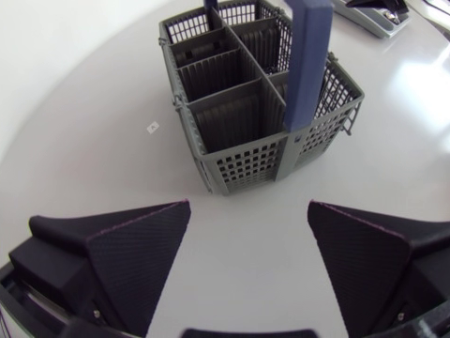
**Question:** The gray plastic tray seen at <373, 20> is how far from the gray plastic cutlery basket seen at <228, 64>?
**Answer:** About 49.0 cm apart.

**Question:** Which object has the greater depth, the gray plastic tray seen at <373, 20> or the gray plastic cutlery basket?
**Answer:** Probably the gray plastic tray.

